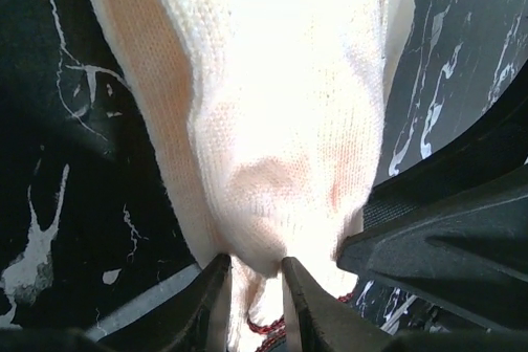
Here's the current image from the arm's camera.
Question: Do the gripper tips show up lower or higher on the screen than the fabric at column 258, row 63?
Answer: Lower.

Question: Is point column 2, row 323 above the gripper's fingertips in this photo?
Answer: No.

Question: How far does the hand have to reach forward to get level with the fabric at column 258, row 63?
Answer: 2.3 centimeters.

